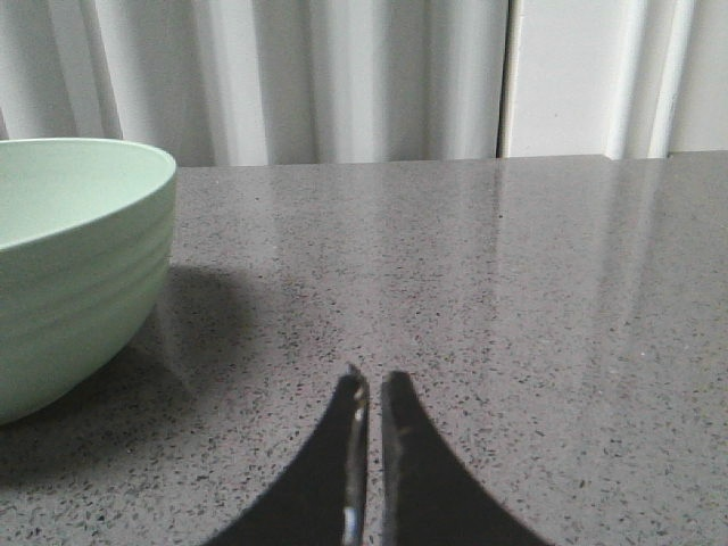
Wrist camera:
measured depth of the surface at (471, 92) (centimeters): 63.2
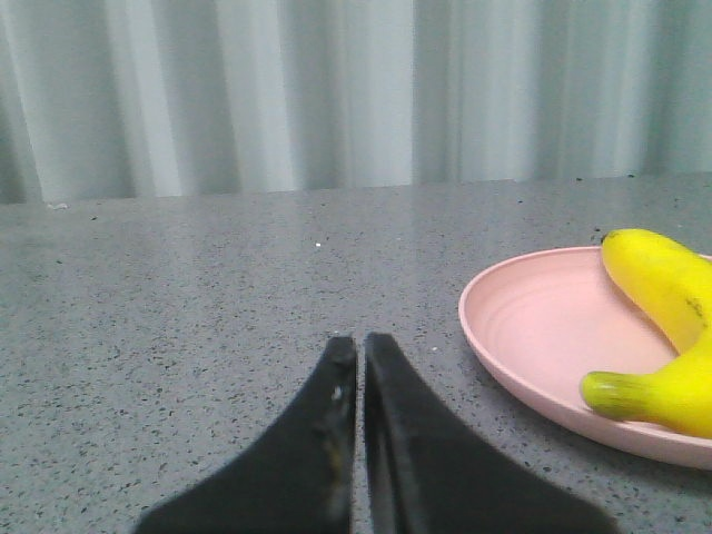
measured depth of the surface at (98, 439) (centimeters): 25.8
